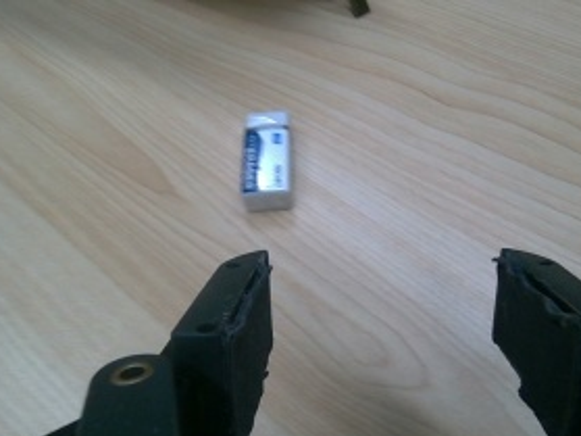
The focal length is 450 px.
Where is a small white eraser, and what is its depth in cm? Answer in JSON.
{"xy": [267, 186], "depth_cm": 16.4}
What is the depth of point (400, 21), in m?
0.233
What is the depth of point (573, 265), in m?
0.157
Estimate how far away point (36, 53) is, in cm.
22.7
